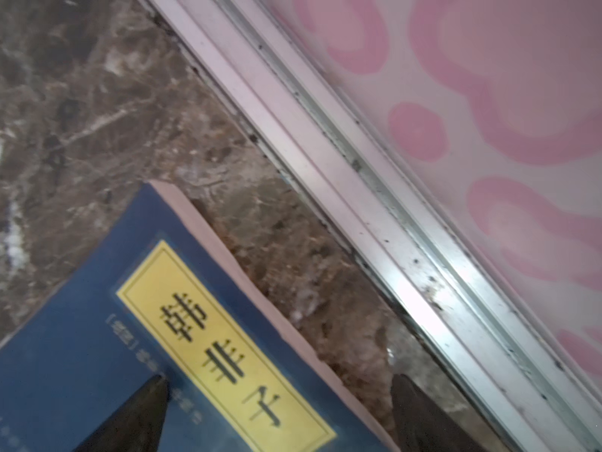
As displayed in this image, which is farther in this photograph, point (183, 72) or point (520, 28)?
point (183, 72)

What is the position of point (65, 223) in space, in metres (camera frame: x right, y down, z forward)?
(-0.102, -0.001, 0.099)

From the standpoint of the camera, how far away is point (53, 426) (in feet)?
0.288

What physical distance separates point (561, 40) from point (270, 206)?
0.092 metres

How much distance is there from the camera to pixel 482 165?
11.8 cm

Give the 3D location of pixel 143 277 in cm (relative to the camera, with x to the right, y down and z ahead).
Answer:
(-5.6, 1.7, 8.4)

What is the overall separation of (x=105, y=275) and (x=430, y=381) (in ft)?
0.432

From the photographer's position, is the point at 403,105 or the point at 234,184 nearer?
the point at 234,184

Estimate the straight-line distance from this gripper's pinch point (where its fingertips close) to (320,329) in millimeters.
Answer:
24

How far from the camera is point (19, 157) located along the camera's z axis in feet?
0.320

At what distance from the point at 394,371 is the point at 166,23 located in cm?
16.6

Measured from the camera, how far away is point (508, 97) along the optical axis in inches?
3.49

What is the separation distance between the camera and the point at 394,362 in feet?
0.352

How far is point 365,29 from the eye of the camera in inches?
4.47

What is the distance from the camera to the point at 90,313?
8.5 centimetres

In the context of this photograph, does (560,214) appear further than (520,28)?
Yes

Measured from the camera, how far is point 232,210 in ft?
0.341

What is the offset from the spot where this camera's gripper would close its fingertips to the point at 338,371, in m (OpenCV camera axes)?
(0.025, 0.005, 0.012)

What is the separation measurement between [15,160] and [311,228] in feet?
0.427

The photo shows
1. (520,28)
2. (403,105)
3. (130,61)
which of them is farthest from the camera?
(403,105)

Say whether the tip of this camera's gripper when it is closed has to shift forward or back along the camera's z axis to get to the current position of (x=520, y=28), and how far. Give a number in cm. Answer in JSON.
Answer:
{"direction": "back", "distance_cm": 1.9}

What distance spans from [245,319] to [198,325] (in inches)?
0.65

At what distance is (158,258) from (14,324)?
83 mm

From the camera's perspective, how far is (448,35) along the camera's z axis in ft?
0.291

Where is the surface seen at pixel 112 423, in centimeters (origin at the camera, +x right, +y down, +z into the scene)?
(-5.0, 4.9, 6.2)

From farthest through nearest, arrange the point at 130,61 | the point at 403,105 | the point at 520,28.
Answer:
the point at 403,105, the point at 130,61, the point at 520,28

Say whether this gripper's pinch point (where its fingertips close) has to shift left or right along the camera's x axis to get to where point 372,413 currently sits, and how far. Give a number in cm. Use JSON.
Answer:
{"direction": "right", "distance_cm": 3.9}
